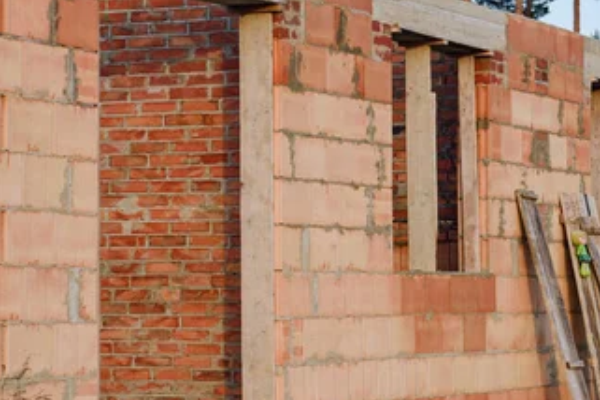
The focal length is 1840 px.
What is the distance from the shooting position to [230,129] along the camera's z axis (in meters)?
11.5

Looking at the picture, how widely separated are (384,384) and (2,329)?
3556 millimetres

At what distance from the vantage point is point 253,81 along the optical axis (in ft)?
34.0

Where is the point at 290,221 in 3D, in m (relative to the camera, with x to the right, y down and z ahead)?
(-0.05, 0.12, 10.38)

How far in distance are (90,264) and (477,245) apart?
13.7 feet

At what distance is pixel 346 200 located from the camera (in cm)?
1093

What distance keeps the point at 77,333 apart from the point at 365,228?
2824mm

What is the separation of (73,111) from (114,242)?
10.4 ft

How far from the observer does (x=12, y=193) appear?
330 inches

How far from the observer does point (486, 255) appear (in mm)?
12493

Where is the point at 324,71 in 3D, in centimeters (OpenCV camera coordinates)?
(14, -74, 1073)

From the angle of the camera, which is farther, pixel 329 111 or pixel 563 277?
pixel 563 277

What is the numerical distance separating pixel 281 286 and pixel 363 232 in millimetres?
978

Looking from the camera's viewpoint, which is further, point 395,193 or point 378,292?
point 395,193

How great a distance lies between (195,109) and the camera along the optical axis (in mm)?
11636

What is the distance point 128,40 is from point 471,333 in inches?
117

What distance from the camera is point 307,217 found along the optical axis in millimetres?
10543

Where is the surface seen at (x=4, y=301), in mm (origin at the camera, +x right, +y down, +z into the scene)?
(-1318, 455, 8280)

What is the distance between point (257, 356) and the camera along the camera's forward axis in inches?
404

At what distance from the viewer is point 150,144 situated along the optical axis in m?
11.8
